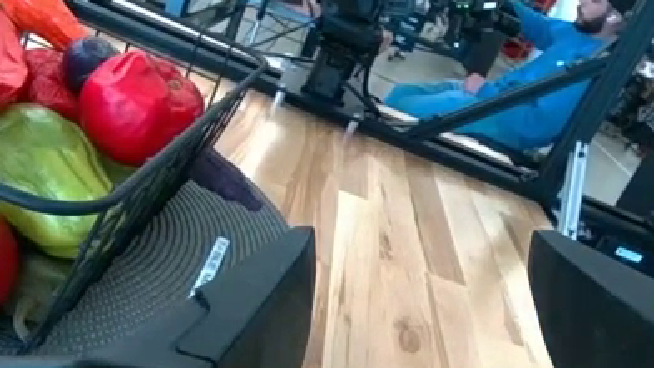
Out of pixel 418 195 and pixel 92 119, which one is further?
pixel 418 195

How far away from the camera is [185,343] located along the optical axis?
6.4 cm

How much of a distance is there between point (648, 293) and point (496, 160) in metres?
0.778

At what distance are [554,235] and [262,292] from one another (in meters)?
0.055

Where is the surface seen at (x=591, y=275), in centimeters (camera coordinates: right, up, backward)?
(4.1, -1.4, -8.0)

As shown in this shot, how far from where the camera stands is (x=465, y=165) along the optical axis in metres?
0.776

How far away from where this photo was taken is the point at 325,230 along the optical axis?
0.492m

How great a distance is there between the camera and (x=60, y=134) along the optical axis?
298 millimetres

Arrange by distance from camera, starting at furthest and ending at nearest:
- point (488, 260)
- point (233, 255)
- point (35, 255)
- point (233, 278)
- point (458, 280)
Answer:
point (488, 260) > point (458, 280) > point (233, 255) > point (35, 255) > point (233, 278)

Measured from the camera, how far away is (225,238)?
423mm

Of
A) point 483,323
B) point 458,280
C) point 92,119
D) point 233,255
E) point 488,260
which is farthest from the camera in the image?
point 488,260

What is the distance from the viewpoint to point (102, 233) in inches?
10.49

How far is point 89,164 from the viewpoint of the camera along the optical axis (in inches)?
11.63

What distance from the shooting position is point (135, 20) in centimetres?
77.1

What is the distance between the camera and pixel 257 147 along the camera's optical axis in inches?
23.22

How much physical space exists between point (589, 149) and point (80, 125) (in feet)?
2.203

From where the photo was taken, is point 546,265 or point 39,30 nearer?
point 546,265

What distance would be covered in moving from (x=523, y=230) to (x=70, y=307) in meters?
0.532

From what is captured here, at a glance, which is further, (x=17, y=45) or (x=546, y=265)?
(x=17, y=45)

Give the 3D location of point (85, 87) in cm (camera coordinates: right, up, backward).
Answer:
(-13.7, 5.6, -32.3)

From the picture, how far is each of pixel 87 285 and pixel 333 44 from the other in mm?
493

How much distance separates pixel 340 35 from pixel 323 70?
0.180 feet

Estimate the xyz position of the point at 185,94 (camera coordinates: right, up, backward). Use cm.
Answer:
(-8.3, 5.4, -32.8)
